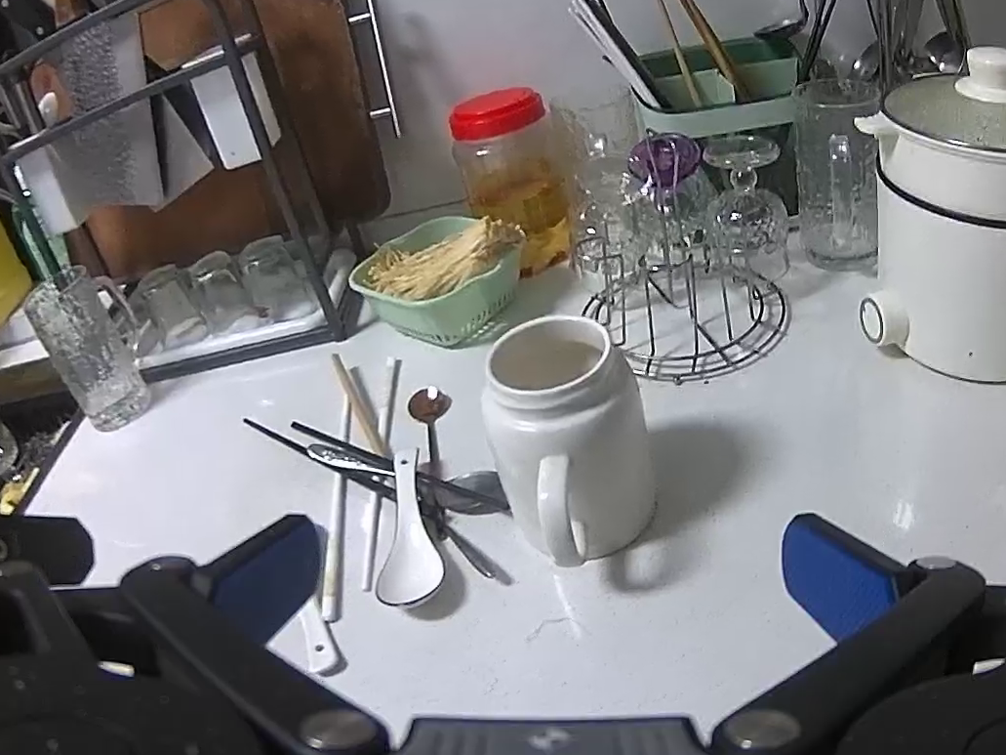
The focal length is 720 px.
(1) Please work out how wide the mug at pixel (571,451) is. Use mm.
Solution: 84 millimeters
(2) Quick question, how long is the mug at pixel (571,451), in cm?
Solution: 14.2 centimeters
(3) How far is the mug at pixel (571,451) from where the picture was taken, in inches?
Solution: 14.1 inches
